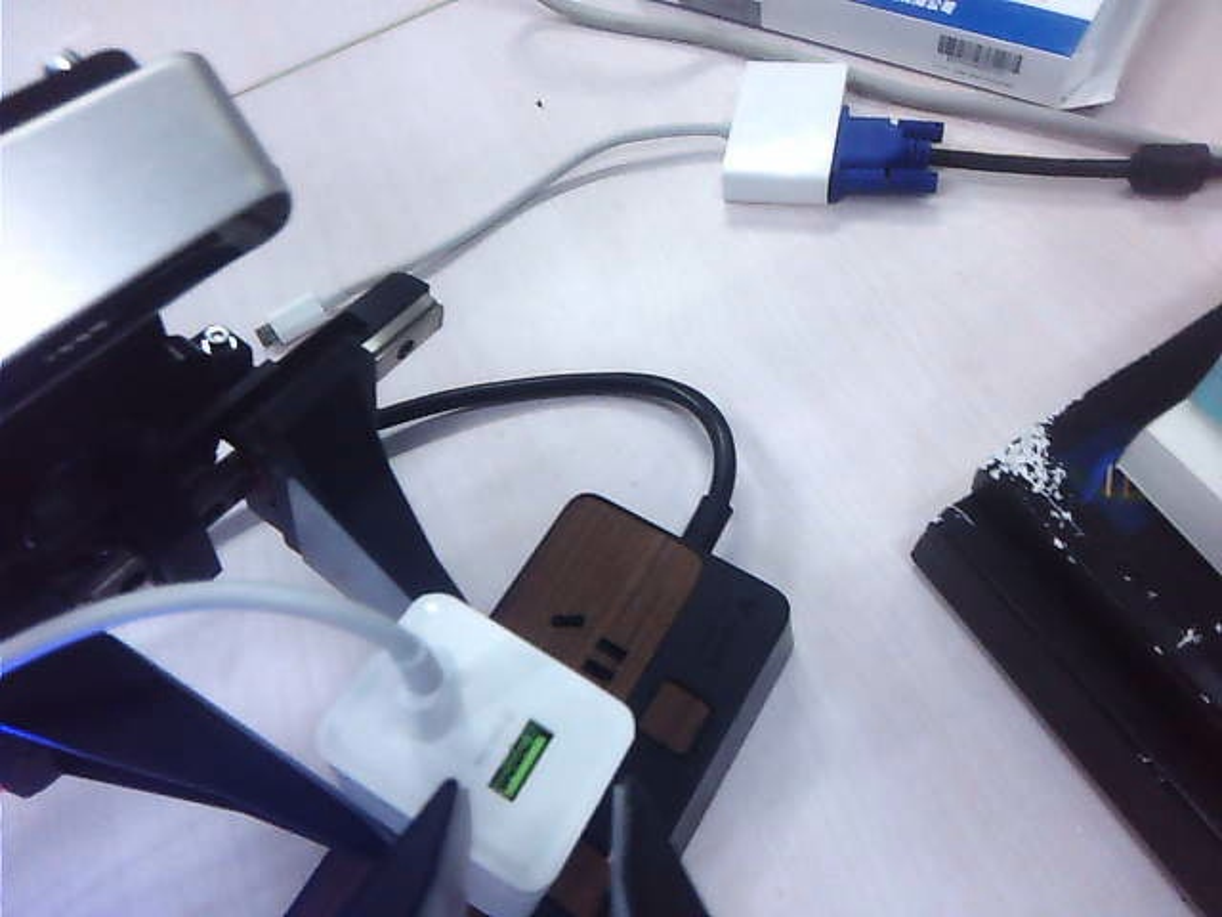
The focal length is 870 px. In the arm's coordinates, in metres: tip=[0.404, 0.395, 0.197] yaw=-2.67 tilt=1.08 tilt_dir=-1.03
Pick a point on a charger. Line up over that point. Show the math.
Charger: pixel (480, 767)
Going straight down, the gripper lands at: (672, 897)
Offset right in the picture ≈ -0.024 m
Offset up in the picture ≈ 0.014 m
Picture right, in the arm's axes = (cos(yaw), sin(yaw)) = (cos(-2.67), sin(-2.67)) = (-0.891, -0.454)
Picture up, in the arm's axes = (-sin(yaw), cos(yaw)) = (0.454, -0.891)
Move = offset right * picture right + offset up * picture up = -0.024 * (-0.891, -0.454) + 0.014 * (0.454, -0.891) = (0.028, -0.002) m
Target = tip + move = (0.404, 0.395) + (0.028, -0.002) = (0.432, 0.393) m
Length of the move = sqrt(0.028^2 + (-0.002)^2) = 0.028 m
Lined up before the move (within 0.02 m)? 0.028 >= 0.02, so no
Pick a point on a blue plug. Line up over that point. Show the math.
Blue plug: pixel (877, 155)
Going straight down, the gripper lands at: (672, 897)
Offset right in the picture ≈ 0.079 m
Offset up in the picture ≈ 0.237 m
Picture right, in the arm's axes = (cos(yaw), sin(yaw)) = (cos(-2.67), sin(-2.67)) = (-0.891, -0.454)
Picture up, in the arm's axes = (-sin(yaw), cos(yaw)) = (0.454, -0.891)
Move = offset right * picture right + offset up * picture up = 0.079 * (-0.891, -0.454) + 0.237 * (0.454, -0.891) = (0.037, -0.247) m
Target = tip + move = (0.404, 0.395) + (0.037, -0.247) = (0.441, 0.148) m
Length of the move = sqrt(0.037^2 + (-0.247)^2) = 0.250 m
Lined up before the move (within 0.02 m)? 0.250 >= 0.02, so no
